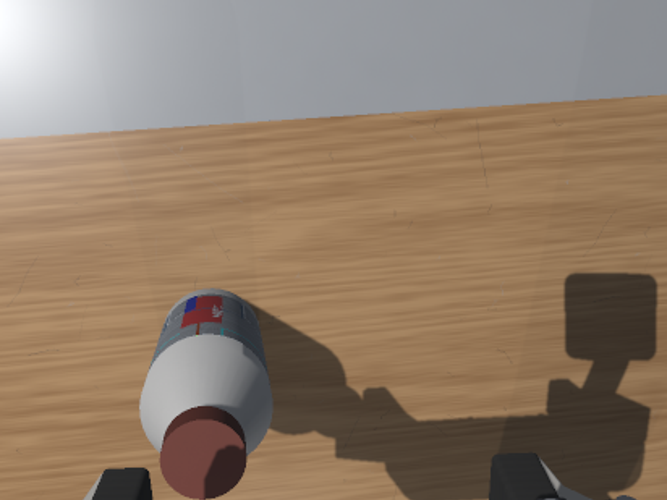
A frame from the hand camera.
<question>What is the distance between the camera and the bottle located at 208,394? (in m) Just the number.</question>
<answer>0.270</answer>
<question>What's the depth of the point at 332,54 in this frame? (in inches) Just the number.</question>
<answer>15.5</answer>
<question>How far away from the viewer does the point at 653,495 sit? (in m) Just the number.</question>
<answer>0.465</answer>
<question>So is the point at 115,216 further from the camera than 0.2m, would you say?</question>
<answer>yes</answer>
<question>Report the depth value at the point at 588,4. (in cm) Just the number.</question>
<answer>41.1</answer>
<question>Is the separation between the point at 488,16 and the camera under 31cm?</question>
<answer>no</answer>
